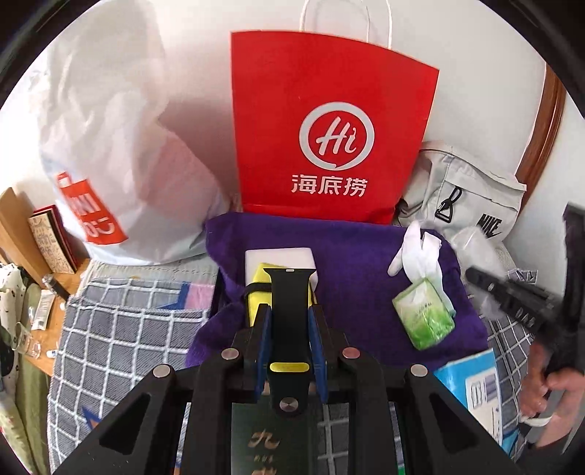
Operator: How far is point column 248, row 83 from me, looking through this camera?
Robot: 17.2 centimeters
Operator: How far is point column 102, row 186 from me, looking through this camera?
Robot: 14.4 centimeters
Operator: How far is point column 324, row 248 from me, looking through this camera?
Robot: 30.9 centimeters
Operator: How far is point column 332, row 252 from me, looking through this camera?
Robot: 30.7 centimeters
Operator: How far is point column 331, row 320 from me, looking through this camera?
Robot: 24.7 centimeters
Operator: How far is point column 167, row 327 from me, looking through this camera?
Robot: 22.6 centimeters
